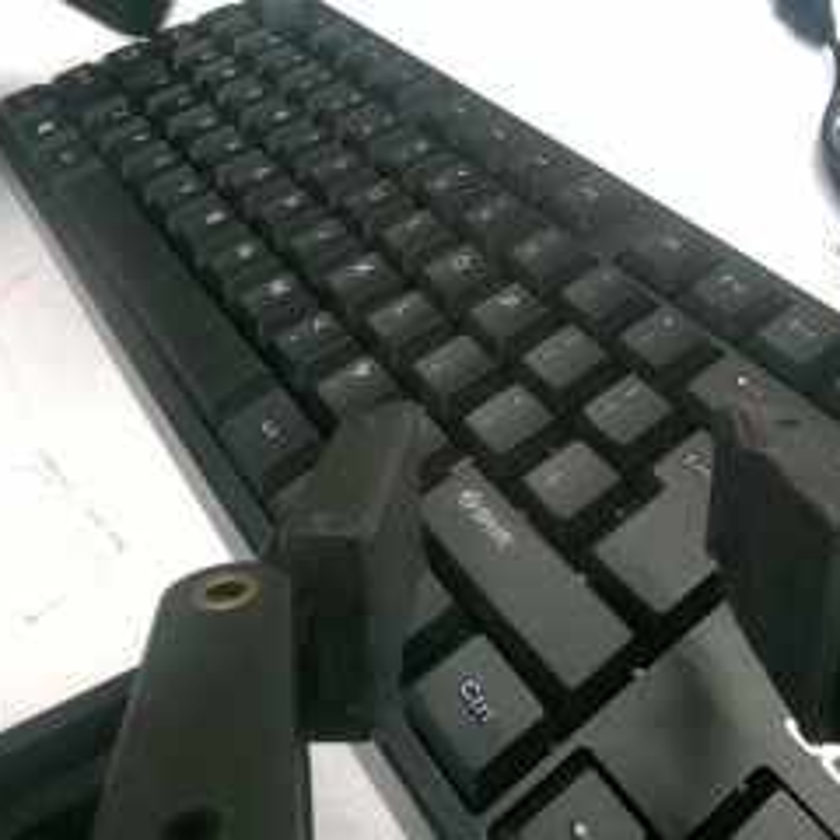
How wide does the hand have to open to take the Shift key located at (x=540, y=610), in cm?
Somewhere near 1.7 cm.
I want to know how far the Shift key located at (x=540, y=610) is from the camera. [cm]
12.7 cm, roughly.
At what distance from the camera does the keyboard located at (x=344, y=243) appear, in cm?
Around 19.0 cm.
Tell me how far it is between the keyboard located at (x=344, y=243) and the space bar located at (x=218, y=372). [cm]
Roughly 4.6 cm.
